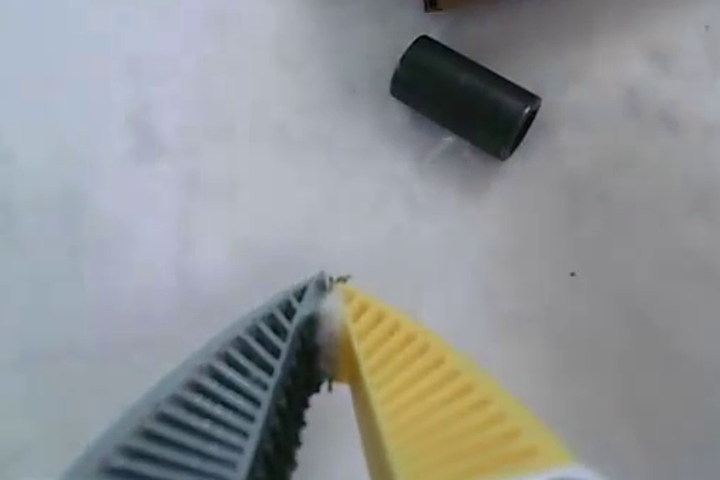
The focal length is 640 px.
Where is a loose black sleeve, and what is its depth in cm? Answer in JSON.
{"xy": [463, 97], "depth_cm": 16.4}
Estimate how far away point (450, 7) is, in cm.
18.6
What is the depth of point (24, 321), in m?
0.179
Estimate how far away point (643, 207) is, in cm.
16.1
